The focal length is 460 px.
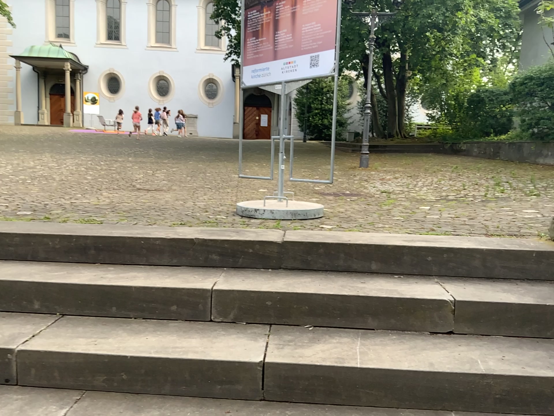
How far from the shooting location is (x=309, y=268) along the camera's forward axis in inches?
83.9

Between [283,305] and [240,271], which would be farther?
[240,271]

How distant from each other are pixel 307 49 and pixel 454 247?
160cm

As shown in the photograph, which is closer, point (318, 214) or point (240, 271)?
point (240, 271)

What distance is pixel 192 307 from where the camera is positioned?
194 centimetres

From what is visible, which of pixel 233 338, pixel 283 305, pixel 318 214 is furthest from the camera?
pixel 318 214

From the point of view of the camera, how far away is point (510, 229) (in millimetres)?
2762

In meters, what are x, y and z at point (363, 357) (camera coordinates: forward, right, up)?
(1.66, 0.33, -0.54)

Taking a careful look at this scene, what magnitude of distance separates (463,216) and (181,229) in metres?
1.91

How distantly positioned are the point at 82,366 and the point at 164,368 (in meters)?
0.30

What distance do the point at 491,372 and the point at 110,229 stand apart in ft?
6.15

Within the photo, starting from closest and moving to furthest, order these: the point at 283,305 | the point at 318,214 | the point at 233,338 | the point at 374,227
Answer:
the point at 233,338
the point at 283,305
the point at 374,227
the point at 318,214

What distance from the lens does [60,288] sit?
2.03 m

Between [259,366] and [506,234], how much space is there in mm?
1789

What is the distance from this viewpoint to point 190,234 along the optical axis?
2395 millimetres

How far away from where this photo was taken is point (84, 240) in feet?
7.72

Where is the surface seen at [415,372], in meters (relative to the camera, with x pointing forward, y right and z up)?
(1.58, 0.49, -0.56)

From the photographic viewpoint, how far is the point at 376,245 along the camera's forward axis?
2.34m

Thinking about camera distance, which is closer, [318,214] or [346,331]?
[346,331]

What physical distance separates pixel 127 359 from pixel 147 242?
31.3 inches

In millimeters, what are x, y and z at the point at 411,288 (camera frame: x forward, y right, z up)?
(1965, 589, -339)

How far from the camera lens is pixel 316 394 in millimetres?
1624

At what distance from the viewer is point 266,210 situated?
2963 mm
